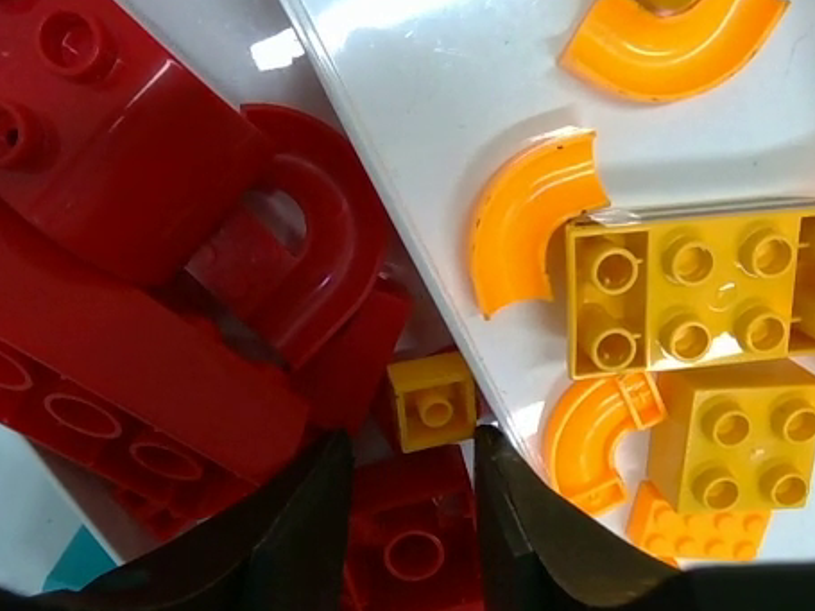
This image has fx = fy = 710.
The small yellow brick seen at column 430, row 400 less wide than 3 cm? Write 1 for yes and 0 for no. 1
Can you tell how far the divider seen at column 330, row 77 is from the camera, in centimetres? 13.9 cm
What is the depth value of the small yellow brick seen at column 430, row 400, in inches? 5.7 in
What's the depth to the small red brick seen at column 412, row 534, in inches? 6.2 in
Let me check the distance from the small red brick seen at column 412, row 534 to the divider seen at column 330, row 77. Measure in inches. 3.8 in
